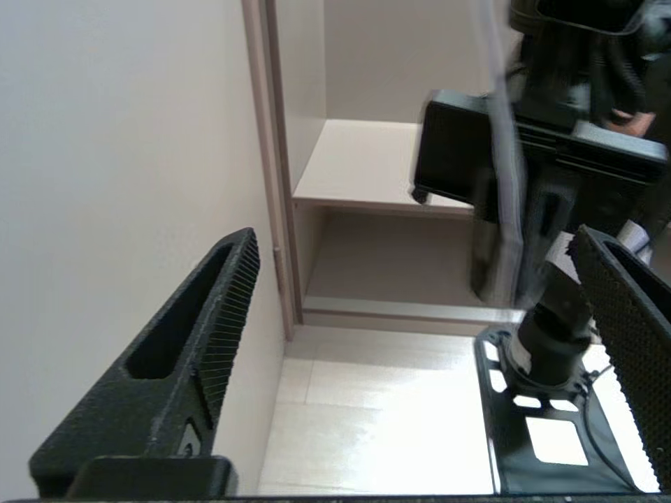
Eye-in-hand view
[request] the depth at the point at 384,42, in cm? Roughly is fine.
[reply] 134 cm
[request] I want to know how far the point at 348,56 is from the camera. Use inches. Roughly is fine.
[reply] 54 in
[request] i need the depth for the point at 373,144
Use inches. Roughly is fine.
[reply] 54 in
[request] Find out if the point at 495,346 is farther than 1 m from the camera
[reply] No
